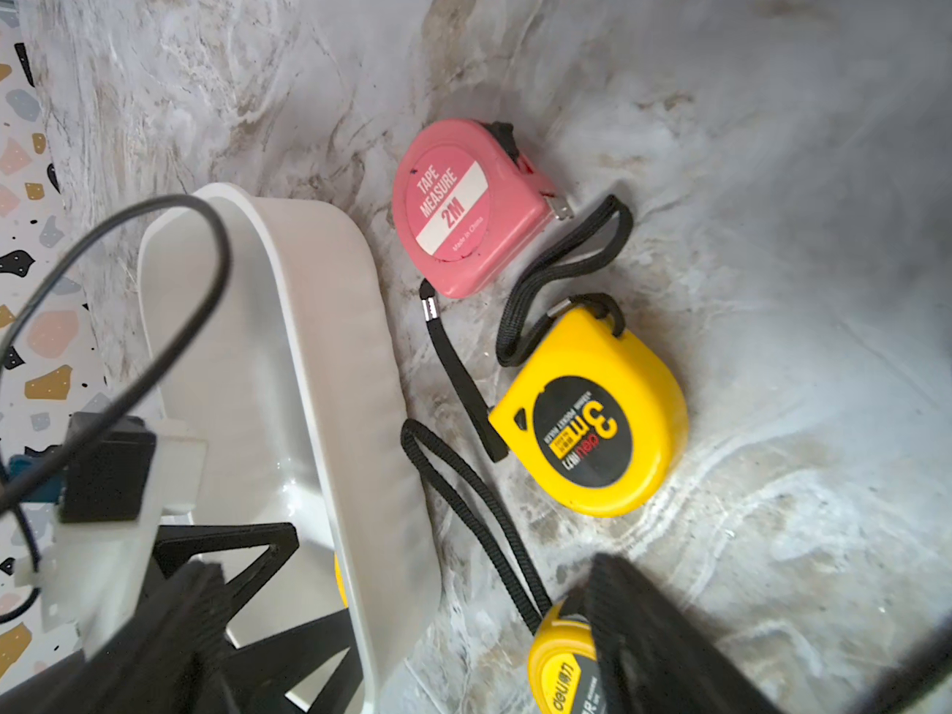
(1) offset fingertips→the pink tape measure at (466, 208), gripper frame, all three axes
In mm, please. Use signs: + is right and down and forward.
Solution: +20, -35, +118
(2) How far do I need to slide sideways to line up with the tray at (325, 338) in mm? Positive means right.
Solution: -36
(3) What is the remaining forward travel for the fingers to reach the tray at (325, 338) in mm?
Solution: 114
